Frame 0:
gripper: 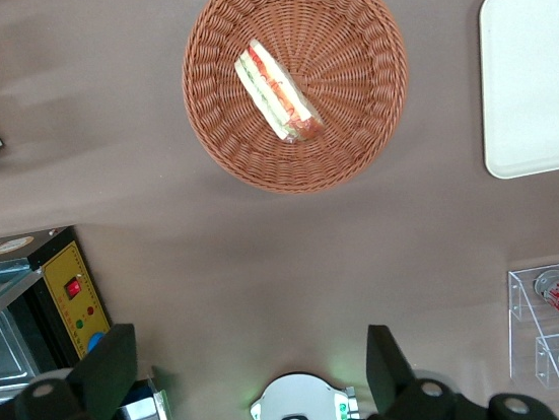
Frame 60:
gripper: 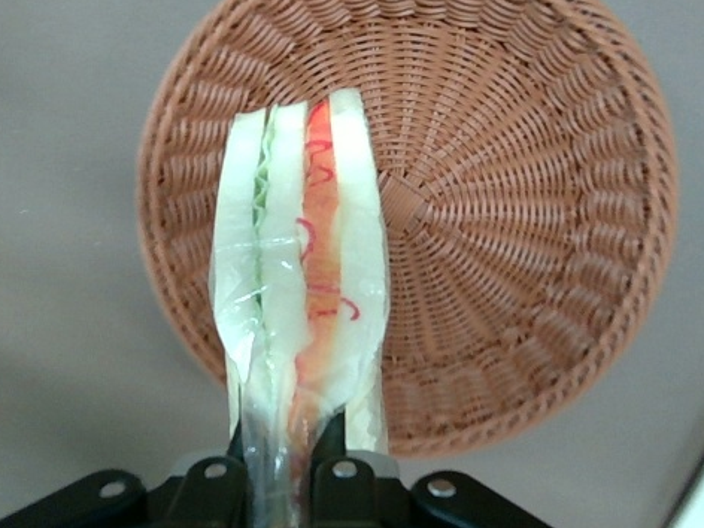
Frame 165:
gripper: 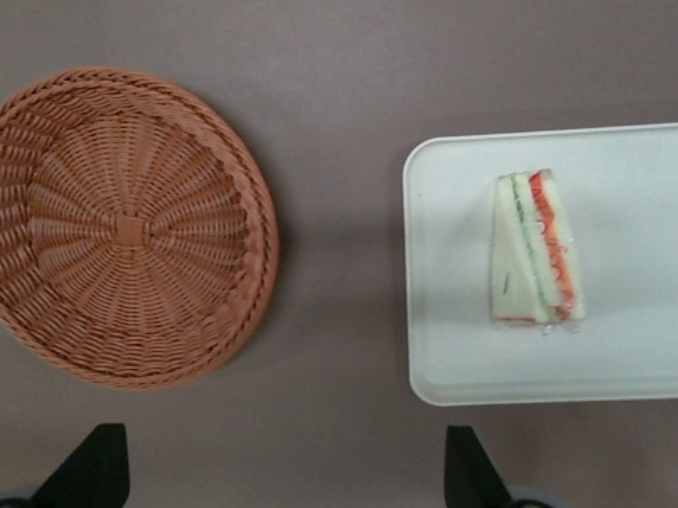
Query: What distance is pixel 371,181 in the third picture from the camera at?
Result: about 20.0 in
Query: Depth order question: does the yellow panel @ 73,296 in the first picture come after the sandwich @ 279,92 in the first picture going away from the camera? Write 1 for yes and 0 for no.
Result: 1
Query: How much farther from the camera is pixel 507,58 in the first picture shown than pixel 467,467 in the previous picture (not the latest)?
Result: 4.9 in
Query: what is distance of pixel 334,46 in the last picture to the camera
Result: about 19.0 in
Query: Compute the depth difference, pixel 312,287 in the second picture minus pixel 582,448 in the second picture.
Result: about -9.8 in
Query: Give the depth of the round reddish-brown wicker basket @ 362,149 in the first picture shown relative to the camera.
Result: about 21.5 in
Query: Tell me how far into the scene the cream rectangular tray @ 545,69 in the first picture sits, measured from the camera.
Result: about 21.2 in
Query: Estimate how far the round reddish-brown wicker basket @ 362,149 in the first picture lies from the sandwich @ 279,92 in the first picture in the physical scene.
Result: about 5.9 in
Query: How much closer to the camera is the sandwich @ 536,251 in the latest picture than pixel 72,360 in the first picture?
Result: 5.7 in
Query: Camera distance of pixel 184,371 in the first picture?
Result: about 29.5 in
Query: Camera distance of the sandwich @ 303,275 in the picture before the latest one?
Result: about 6.2 in
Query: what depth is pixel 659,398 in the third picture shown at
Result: about 21.3 in
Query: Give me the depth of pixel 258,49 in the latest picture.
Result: about 19.1 in
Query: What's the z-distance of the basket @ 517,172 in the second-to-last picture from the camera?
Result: about 13.5 in
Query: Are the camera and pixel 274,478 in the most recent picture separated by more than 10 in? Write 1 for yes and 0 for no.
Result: 1
